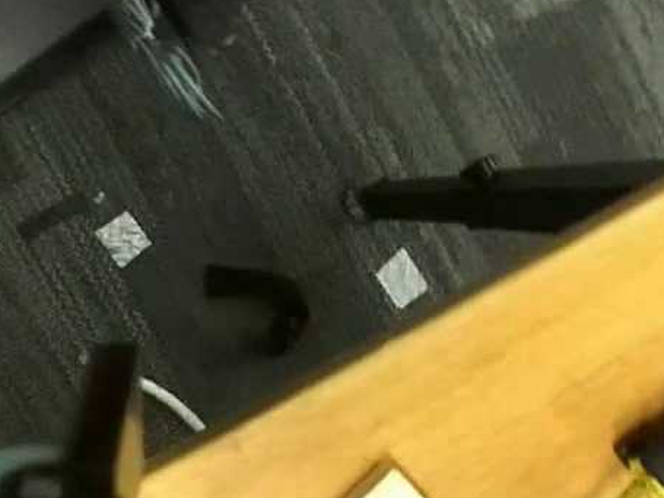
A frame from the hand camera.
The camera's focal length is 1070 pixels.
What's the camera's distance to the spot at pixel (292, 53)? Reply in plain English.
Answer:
Seen from the camera, the spot at pixel (292, 53) lies at a depth of 129.6 cm.
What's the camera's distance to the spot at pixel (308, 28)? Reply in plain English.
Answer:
Seen from the camera, the spot at pixel (308, 28) lies at a depth of 129.8 cm.
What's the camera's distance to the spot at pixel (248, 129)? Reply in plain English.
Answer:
Seen from the camera, the spot at pixel (248, 129) lies at a depth of 129.2 cm.
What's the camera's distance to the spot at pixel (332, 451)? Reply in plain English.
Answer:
Seen from the camera, the spot at pixel (332, 451) lies at a depth of 41.1 cm.
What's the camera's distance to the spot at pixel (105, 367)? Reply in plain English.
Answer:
Seen from the camera, the spot at pixel (105, 367) lies at a depth of 14.4 cm.
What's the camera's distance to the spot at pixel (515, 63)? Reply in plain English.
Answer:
Seen from the camera, the spot at pixel (515, 63) lies at a depth of 135.9 cm.
